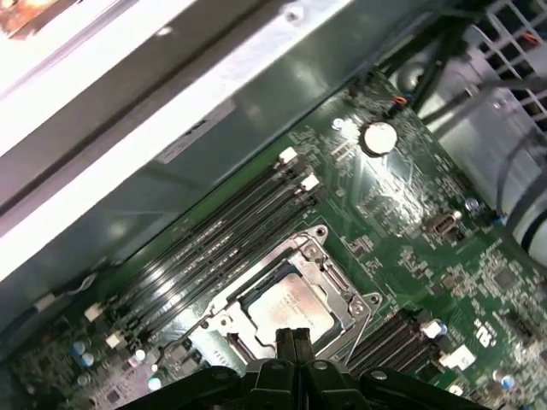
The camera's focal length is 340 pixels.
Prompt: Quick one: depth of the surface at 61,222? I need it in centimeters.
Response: 6.5 centimeters

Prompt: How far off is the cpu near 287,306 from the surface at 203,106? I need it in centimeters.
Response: 16.6 centimeters

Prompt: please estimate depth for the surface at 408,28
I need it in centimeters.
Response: 21.0 centimeters

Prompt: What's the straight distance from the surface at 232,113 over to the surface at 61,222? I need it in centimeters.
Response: 6.9 centimeters

